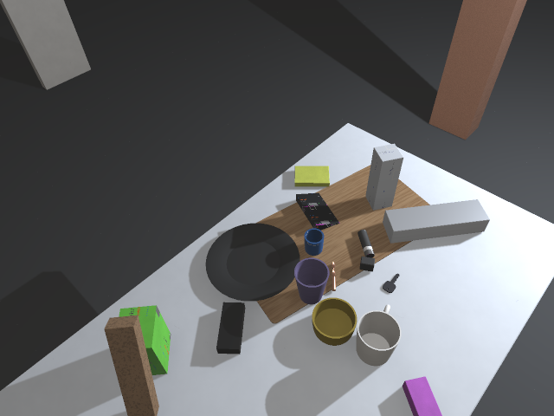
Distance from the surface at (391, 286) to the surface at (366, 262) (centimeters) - 7.3 centimeters
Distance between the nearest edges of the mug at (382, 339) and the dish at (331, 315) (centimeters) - 0.8 centimeters
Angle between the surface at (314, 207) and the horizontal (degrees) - 20 deg
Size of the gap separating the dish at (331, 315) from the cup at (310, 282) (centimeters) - 1.2 centimeters
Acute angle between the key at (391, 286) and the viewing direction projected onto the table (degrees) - 42 deg
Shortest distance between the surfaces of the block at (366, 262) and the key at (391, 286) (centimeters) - 3.5 centimeters
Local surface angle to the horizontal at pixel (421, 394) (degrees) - 0 deg
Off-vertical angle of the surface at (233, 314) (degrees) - 90 deg
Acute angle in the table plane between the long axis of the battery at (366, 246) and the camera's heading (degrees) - 5 deg
